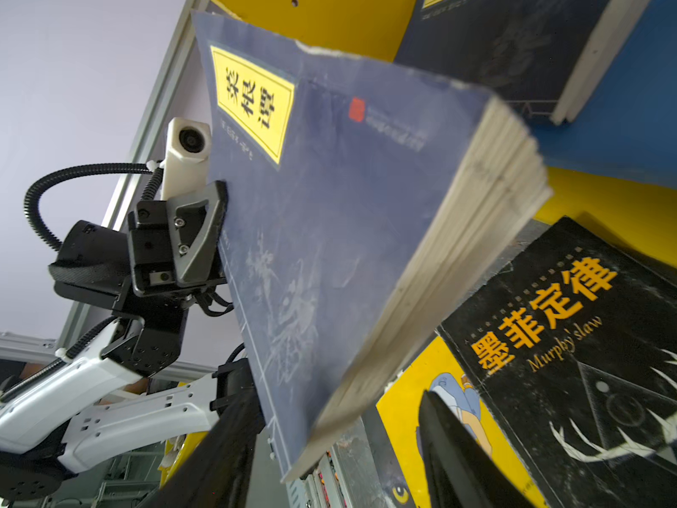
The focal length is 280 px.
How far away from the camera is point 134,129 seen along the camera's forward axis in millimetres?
516

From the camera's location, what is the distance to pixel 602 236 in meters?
0.231

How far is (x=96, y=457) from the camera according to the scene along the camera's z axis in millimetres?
384

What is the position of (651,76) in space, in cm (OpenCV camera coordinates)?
(14.2, -7.5, 12.7)

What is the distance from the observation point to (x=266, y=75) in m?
0.117

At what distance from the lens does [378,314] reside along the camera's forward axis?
0.071m

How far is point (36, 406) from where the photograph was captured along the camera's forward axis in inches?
12.54

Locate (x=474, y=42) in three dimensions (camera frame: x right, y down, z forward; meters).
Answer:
(0.094, -0.137, 0.193)

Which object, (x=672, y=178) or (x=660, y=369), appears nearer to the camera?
(x=672, y=178)

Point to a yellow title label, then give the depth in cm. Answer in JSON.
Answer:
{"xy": [255, 102], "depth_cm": 13.1}

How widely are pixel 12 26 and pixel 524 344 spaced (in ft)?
2.530

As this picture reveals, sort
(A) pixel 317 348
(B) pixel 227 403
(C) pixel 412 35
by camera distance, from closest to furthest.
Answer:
(A) pixel 317 348, (C) pixel 412 35, (B) pixel 227 403

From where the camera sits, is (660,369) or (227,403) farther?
(227,403)

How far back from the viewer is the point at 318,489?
1.369ft

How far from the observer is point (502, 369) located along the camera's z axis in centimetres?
23.7

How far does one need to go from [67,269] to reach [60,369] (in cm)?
15.0

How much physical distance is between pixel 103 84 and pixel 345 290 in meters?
0.632

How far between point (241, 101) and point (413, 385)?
292 millimetres
